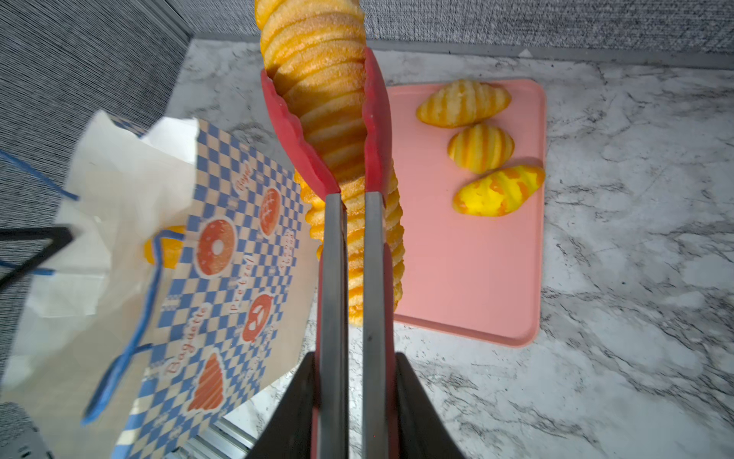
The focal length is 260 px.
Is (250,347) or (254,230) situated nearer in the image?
(254,230)

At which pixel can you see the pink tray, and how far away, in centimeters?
(469,258), 39.2 centimeters

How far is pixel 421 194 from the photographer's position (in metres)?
0.43

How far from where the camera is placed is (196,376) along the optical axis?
22.7 cm

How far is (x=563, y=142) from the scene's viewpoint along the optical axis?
38.8 cm

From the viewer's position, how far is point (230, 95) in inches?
23.33

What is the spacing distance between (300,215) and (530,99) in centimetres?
39.8

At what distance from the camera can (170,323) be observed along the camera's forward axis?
0.20 meters

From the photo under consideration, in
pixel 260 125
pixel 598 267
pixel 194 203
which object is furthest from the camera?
pixel 260 125

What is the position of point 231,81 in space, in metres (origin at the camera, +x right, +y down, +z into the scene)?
(-0.292, -0.305, 0.599)

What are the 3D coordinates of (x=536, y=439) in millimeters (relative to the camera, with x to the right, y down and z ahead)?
(236, 269, 337)

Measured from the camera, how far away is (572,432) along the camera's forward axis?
328 millimetres

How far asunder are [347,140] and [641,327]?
45.1 centimetres

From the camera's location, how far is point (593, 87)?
38.8 centimetres

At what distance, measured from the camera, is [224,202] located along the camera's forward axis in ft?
0.76

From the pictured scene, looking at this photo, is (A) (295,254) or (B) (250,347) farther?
(A) (295,254)

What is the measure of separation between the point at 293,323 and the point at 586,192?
0.47 metres

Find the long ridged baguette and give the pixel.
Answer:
(318,79)

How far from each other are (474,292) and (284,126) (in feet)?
1.21
